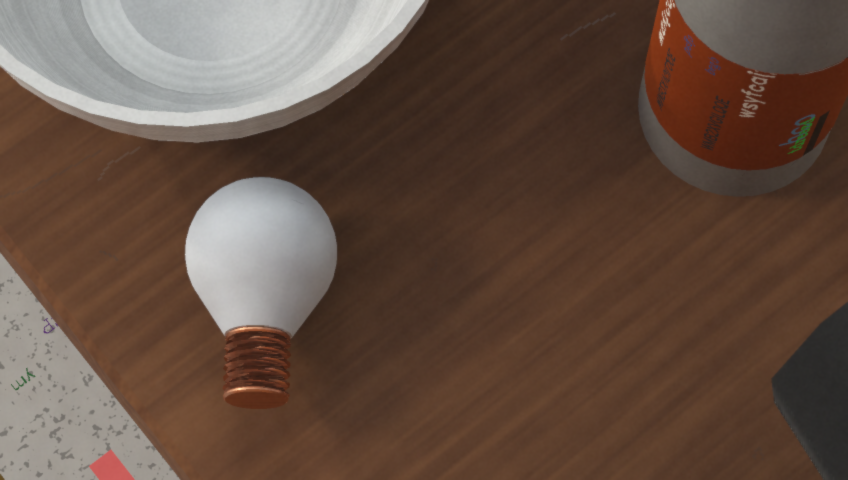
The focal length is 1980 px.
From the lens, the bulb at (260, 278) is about 404 mm away.
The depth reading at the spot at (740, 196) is 441 mm.
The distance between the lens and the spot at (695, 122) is 415 mm.
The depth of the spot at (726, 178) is 433 mm.
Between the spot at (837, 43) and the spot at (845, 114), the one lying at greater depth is the spot at (845, 114).
